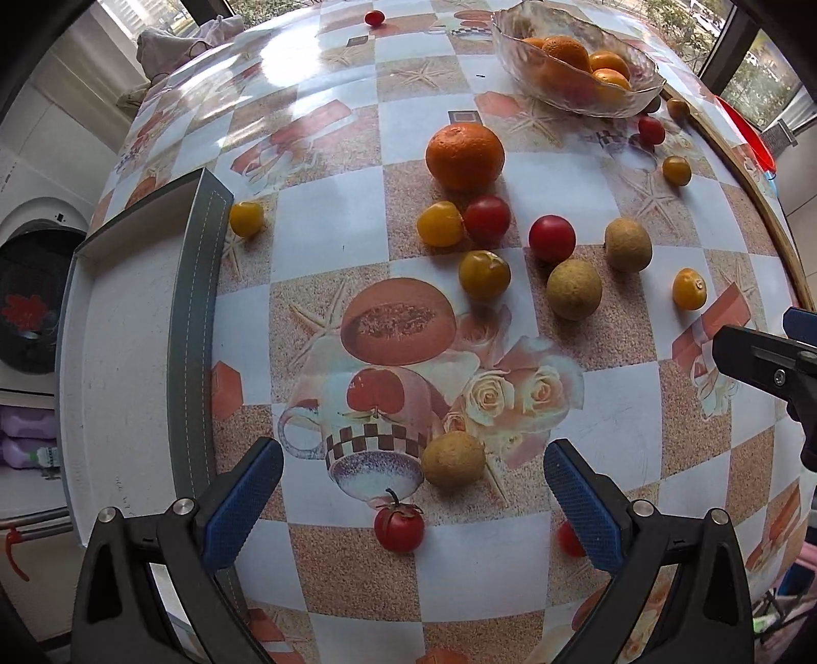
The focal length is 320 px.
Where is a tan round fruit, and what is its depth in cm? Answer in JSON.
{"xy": [453, 458], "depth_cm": 11.4}
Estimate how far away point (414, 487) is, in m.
0.132
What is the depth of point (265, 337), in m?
0.150
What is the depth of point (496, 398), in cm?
13.3
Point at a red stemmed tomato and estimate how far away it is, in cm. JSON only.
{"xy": [399, 527], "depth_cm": 11.4}
